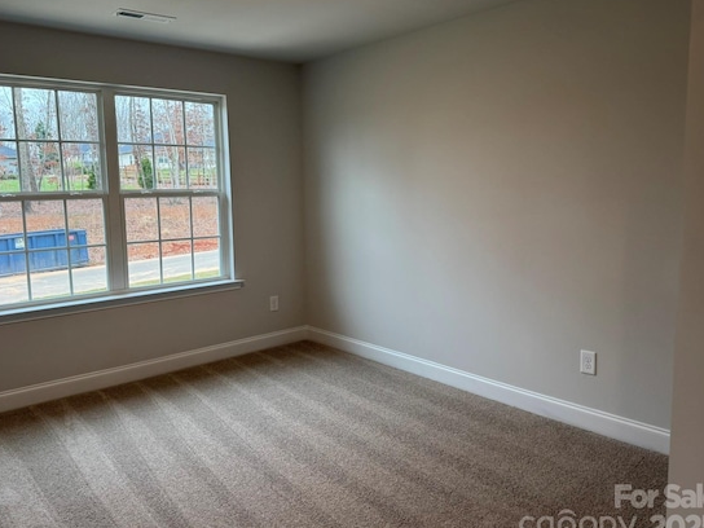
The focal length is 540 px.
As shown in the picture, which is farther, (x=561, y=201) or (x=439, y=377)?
(x=439, y=377)

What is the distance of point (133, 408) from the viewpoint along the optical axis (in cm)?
338

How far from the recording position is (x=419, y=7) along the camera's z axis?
3.12 meters

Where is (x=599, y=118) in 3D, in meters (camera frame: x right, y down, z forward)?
(1.29, -0.76, 2.85)

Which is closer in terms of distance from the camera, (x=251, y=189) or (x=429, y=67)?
(x=429, y=67)

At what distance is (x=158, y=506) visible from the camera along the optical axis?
2.36 m

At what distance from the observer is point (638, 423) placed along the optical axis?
2852 millimetres

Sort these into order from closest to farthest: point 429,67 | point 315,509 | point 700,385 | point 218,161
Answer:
point 700,385 → point 315,509 → point 429,67 → point 218,161

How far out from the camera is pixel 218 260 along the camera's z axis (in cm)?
438

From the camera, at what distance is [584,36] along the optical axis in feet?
9.38

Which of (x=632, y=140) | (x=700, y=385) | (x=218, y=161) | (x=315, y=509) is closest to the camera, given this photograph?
(x=700, y=385)

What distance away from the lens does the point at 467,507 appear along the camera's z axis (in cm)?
234

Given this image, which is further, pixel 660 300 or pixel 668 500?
pixel 660 300

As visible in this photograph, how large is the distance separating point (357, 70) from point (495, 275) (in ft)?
6.19

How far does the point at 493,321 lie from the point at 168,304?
2338 mm

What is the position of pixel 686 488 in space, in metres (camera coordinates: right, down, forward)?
(1.04, 0.70, 1.74)

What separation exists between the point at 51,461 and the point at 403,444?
1.81 metres

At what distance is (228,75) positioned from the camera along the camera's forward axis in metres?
4.16

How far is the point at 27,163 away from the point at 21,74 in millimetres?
552

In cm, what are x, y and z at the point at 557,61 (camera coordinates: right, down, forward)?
(113, -111, 298)

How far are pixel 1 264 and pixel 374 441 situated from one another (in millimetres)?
2557

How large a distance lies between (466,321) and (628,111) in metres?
1.56

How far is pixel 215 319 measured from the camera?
429 centimetres
